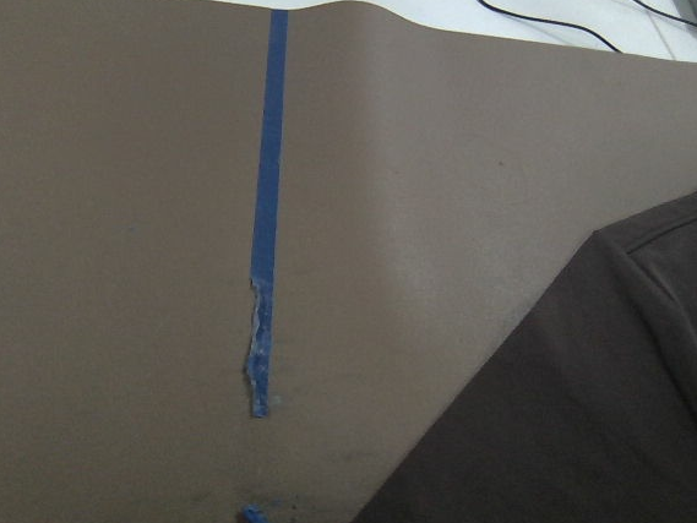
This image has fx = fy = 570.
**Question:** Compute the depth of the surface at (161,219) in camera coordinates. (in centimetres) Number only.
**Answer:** 24.6

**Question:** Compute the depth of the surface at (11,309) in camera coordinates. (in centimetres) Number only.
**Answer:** 21.3

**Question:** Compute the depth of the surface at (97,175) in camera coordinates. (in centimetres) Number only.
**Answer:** 25.5

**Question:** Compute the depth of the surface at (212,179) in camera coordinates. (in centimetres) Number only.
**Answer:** 26.4

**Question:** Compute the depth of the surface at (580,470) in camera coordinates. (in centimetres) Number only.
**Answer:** 21.0

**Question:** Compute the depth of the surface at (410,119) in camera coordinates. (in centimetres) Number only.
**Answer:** 31.0

